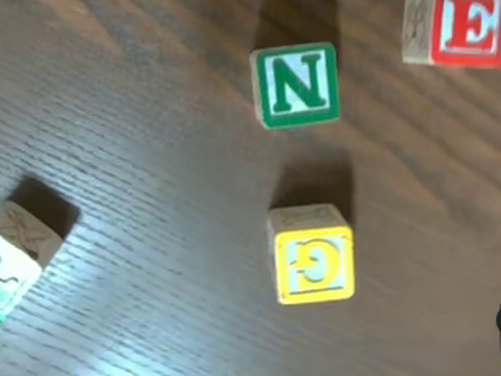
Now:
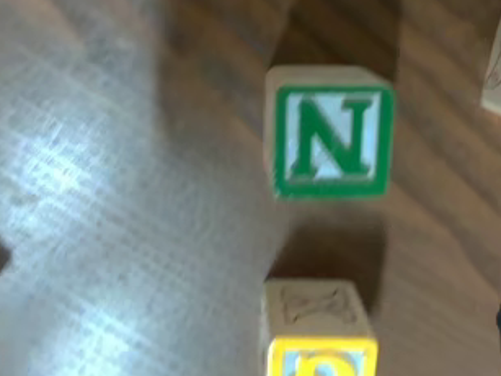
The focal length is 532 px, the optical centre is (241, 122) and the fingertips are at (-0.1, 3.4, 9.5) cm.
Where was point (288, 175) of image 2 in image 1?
[272, 112]
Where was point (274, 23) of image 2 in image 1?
[251, 19]
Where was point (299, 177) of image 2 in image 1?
[279, 112]
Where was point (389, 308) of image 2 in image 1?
[362, 221]
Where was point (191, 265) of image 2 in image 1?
[212, 204]
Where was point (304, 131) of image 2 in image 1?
[278, 81]
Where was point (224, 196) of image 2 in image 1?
[230, 148]
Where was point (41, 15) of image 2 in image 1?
[91, 33]
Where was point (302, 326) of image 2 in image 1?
[297, 225]
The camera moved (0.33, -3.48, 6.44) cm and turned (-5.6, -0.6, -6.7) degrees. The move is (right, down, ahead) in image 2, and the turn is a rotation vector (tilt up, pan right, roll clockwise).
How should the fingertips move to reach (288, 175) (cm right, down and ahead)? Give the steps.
In image 1: (272, 112)
Lens distortion: small
With the camera's turn undone = (272, 112) rotated by (5.6, 0.6, 6.7) degrees = (282, 64)
Shift in y = 64 - 175 = -111 px
Pixels from centre = 64 - 122 = -58 px
Depth = (focal length × move down - pixels from centre × move ahead) / shift = (532 × (-3.48) - (-58) × 6.44) / (-111) = (-1851.36 - (-373.52)) / (-111) = -1477.84 / (-111) = 13.3 cm
Right of the camera = (x - centre x) × depth / focal length = (288 - 241) × 13.3 / 532 = 1.2 cm
Down from the camera = (y - centre y) × depth / focal length = (175 - 122) × 13.3 / 532 = 1.3 cm
From the fingertips = (right, down, depth) - fingertips = (1.2, 1.3, 13.3) - (-0.1, 3.4, 9.5) = (1.3, -2.1, 3.8) cm
Is that point where the fingertips would close? no
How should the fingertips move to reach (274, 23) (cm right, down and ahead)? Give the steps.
In image 1: (251, 19)
Lens distortion: small
With the camera's turn undone = (251, 19) rotated by (5.6, 0.6, 6.7) degrees = (272, -34)
Shift in y = -34 - 23 = -57 px
Pixels from centre = -34 - 122 = -156 px
Depth = (focal length × move down - pixels from centre × move ahead) / shift = (532 × (-3.48) - (-156) × 6.44) / (-57) = (-1851.36 - (-1004.64)) / (-57) = -846.72 / (-57) = 14.9 cm
Right of the camera = (x - centre x) × depth / focal length = (274 - 241) × 14.9 / 532 = 0.9 cm
Down from the camera = (y - centre y) × depth / focal length = (23 - 122) × 14.9 / 532 = -2.8 cm
From the fingertips = (right, down, depth) - fingertips = (0.9, -2.8, 14.9) - (-0.1, 3.4, 9.5) = (1.0, -6.2, 5.4) cm
Is that point where the fingertips would close? no
